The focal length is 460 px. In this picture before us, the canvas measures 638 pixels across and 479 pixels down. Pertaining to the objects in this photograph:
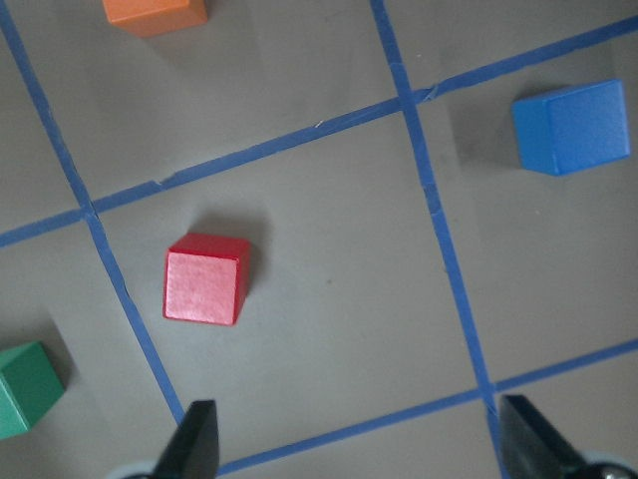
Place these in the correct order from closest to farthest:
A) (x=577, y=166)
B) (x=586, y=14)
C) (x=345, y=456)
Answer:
1. (x=577, y=166)
2. (x=586, y=14)
3. (x=345, y=456)

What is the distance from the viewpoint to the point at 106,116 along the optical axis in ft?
1.070

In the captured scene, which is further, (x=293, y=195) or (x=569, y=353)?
(x=569, y=353)

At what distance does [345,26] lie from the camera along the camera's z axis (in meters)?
0.315

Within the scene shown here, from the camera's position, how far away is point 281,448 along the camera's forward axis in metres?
0.391

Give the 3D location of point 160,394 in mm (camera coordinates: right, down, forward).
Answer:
(-130, 126, 378)

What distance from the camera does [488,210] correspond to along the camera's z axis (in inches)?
13.62

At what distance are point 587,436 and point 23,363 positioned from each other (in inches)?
17.95

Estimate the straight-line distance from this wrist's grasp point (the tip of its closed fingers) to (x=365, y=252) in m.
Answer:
0.199

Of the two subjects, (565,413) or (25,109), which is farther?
(565,413)

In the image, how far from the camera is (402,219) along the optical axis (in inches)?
13.65

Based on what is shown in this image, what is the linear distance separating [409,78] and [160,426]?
13.23 inches

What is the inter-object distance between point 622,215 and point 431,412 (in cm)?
21.5

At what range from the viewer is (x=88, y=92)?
0.322 metres

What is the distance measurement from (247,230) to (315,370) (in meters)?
0.127

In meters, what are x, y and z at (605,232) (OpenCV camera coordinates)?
(0.216, -0.006, 0.351)

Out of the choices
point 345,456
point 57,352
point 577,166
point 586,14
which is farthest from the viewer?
point 345,456

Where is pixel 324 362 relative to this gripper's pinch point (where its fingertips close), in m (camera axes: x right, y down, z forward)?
(-0.009, 0.041, 0.213)

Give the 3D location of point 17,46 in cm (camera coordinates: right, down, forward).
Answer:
(-20.7, -13.2, 31.4)

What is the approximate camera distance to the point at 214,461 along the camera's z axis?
14.2 centimetres

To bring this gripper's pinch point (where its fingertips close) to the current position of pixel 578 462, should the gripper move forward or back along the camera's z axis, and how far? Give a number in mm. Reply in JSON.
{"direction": "back", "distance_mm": 50}

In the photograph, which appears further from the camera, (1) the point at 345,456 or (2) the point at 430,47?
(1) the point at 345,456

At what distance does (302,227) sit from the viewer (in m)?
0.347

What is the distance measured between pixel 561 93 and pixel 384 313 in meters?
0.195

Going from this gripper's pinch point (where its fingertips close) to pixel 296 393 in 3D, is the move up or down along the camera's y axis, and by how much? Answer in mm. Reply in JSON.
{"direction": "down", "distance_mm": 68}

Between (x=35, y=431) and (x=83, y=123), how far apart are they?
10.17 inches

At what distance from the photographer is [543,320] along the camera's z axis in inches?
14.46
